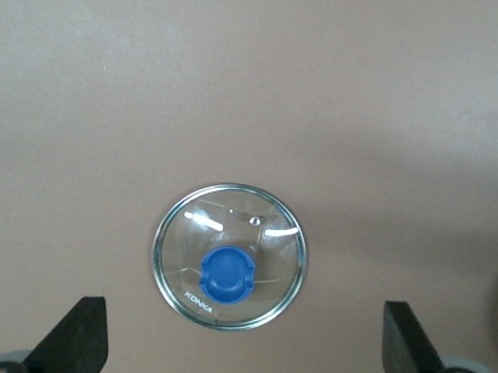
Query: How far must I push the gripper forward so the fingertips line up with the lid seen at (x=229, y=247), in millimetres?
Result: 316 millimetres.
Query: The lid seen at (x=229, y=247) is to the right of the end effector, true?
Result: No.
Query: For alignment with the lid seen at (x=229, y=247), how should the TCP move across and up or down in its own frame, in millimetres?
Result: 37 millimetres left, 66 millimetres down.
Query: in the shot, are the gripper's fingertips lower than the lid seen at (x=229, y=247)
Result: Yes.
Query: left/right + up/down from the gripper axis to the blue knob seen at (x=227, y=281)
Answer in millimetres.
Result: 40 millimetres left, 101 millimetres down.
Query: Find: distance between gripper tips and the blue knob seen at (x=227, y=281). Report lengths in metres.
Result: 0.331 metres.
